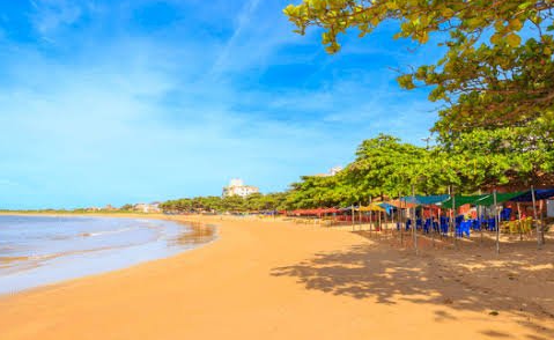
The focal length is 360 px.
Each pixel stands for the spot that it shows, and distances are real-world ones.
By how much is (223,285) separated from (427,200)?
949cm

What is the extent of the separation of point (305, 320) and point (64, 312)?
13.9ft

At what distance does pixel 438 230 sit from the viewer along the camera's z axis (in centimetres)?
1900

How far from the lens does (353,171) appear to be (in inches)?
1246

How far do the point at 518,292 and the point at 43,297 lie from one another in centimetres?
923

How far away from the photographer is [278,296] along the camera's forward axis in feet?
21.3

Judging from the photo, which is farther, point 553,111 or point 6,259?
point 6,259

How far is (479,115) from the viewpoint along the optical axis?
6.20 meters

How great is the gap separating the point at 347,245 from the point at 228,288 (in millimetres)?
9294

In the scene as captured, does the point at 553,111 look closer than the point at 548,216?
Yes

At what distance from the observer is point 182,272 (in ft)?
32.8

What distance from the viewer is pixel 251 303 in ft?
20.1

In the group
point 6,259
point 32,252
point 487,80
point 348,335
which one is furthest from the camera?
point 32,252

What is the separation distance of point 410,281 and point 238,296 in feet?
11.7

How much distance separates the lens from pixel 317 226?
38.6 m

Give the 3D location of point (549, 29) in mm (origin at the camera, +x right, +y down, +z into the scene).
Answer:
(3631, -1865, 4700)

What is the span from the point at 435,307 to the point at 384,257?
6092mm

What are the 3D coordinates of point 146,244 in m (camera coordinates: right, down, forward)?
(-7.77, 4.45, 21.26)

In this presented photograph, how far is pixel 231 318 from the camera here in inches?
210

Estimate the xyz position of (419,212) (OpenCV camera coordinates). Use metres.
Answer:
(10.16, 3.03, 25.34)

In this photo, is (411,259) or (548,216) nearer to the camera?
(411,259)

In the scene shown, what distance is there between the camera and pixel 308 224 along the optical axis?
43.1 meters

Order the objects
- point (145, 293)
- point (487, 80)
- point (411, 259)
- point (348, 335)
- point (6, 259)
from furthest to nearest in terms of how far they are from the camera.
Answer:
point (6, 259) > point (411, 259) > point (145, 293) > point (487, 80) > point (348, 335)
